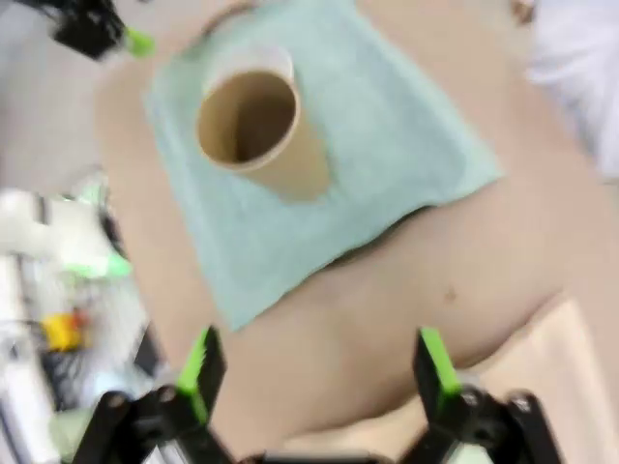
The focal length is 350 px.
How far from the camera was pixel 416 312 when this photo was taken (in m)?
0.35

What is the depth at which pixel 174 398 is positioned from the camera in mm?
90

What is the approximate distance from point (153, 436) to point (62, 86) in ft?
9.10

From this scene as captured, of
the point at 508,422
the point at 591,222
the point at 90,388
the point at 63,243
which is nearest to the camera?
the point at 508,422

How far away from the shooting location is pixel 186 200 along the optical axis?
437 mm

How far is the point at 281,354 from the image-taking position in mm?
382

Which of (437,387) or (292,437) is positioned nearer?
(437,387)

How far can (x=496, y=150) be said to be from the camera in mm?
346

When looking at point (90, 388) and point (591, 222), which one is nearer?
point (591, 222)

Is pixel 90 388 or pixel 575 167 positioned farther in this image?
pixel 90 388

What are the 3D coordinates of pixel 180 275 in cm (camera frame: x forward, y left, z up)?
(42.8, 17.1, -4.5)

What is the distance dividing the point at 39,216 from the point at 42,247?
0.196 ft

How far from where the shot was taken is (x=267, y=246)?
39.1 centimetres

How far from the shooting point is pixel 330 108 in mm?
396

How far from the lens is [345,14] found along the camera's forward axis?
1.338 feet

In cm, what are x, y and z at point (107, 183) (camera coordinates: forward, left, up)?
(48.7, 32.7, 9.2)

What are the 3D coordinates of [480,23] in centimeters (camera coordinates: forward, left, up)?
(37.1, -22.4, 29.2)

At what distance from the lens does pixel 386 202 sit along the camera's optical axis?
35.9cm

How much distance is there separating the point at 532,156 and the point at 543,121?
5.1 centimetres

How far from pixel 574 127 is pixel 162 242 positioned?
54.9cm

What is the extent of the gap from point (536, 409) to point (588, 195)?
35.5 centimetres

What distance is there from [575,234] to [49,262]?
32.75 inches

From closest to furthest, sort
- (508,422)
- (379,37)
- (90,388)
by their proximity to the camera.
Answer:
(508,422) < (379,37) < (90,388)
